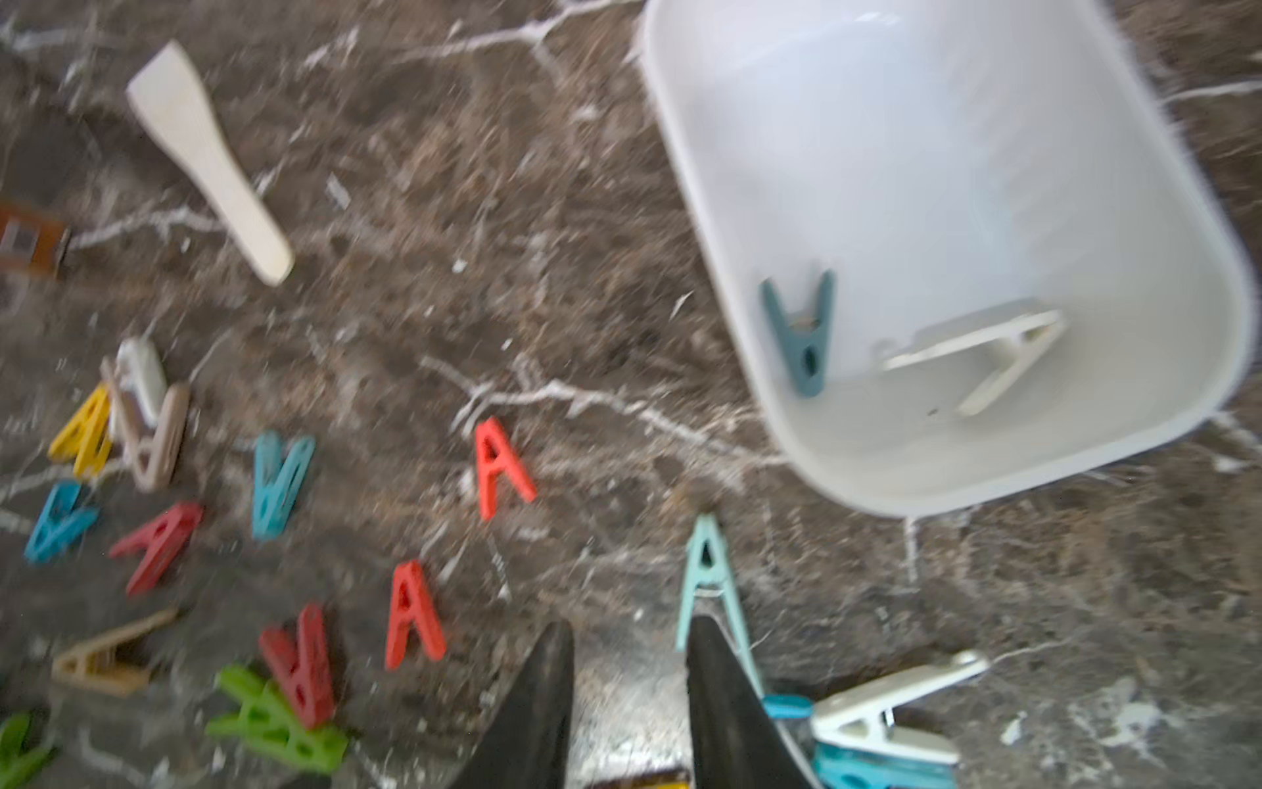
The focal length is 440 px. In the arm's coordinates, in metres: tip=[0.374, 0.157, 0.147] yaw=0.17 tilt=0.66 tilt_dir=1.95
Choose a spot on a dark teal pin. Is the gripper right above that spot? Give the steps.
Dark teal pin: at (799, 334)
Going straight down, the gripper lands at: (673, 547)
Error right in the picture ≈ 0.065 m
Error up in the picture ≈ 0.098 m
Picture right, in the arm's axes = (cos(yaw), sin(yaw)) = (cos(0.17), sin(0.17)) = (0.986, 0.169)
Picture up, in the arm's axes = (-sin(yaw), cos(yaw)) = (-0.169, 0.986)
Move = error right · picture right + error up · picture up = 0.065 · (0.986, 0.169) + 0.098 · (-0.169, 0.986) = (0.048, 0.108) m
Goal = tip + move = (0.374, 0.157) + (0.048, 0.108) = (0.422, 0.265) m
Length of the move = √(0.048² + 0.108²) = 0.118 m
Lined up (within 0.02 m)? 0.118 ≥ 0.02, so no
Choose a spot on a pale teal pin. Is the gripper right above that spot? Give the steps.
Pale teal pin: at (710, 580)
Going straight down, the gripper lands at: (673, 547)
Error right in the picture ≈ 0.018 m
Error up in the picture ≈ -0.012 m
Picture right, in the arm's axes = (cos(yaw), sin(yaw)) = (cos(0.17), sin(0.17)) = (0.986, 0.169)
Picture up, in the arm's axes = (-sin(yaw), cos(yaw)) = (-0.169, 0.986)
Move = error right · picture right + error up · picture up = 0.018 · (0.986, 0.169) + (-0.012) · (-0.169, 0.986) = (0.020, -0.009) m
Goal = tip + move = (0.374, 0.157) + (0.020, -0.009) = (0.394, 0.148) m
Length of the move = √(0.020² + (-0.009)²) = 0.022 m
Lined up (within 0.02 m)? 0.022 ≥ 0.02, so no
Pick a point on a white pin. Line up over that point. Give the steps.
White pin: at (1021, 327)
Going straight down, the gripper lands at: (673, 547)
Error right in the picture ≈ 0.161 m
Error up in the picture ≈ 0.097 m
Picture right, in the arm's axes = (cos(yaw), sin(yaw)) = (cos(0.17), sin(0.17)) = (0.986, 0.169)
Picture up, in the arm's axes = (-sin(yaw), cos(yaw)) = (-0.169, 0.986)
Move = error right · picture right + error up · picture up = 0.161 · (0.986, 0.169) + 0.097 · (-0.169, 0.986) = (0.142, 0.123) m
Goal = tip + move = (0.374, 0.157) + (0.142, 0.123) = (0.516, 0.280) m
Length of the move = √(0.142² + 0.123²) = 0.188 m
Lined up already (within 0.02 m)? 0.188 ≥ 0.02, so no
